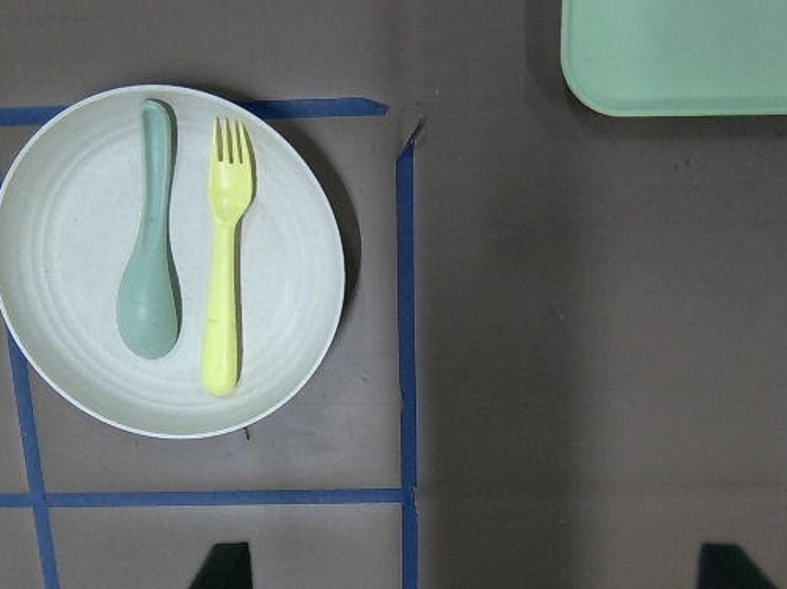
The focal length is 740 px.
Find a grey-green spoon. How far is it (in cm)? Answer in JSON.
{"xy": [151, 263], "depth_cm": 43.1}
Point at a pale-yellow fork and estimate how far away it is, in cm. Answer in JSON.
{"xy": [225, 255], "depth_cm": 42.8}
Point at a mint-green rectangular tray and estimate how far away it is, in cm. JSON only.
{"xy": [724, 29], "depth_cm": 40.3}
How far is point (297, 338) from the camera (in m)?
0.44
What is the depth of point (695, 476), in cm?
46.9
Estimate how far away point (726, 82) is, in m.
0.41
